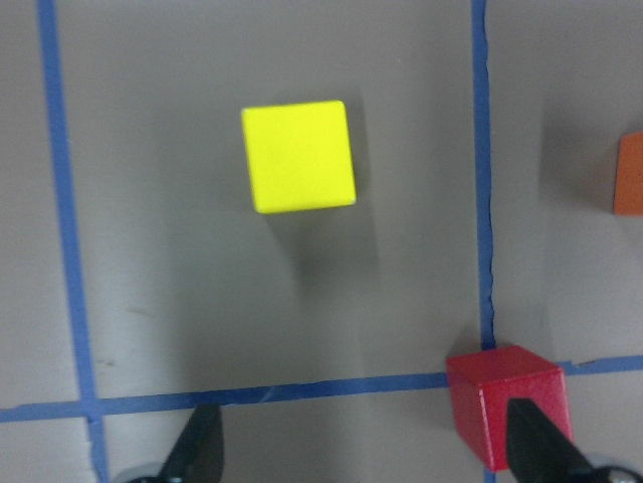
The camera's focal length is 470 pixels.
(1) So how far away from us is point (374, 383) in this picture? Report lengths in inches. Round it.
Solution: 11 inches
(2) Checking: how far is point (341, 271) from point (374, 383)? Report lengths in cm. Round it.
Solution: 7 centimeters
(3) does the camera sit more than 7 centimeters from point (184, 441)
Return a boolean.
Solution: True
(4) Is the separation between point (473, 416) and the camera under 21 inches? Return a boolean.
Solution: True
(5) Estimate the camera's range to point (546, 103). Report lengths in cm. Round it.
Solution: 28 centimeters
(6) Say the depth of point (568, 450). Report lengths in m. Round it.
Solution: 0.11 meters
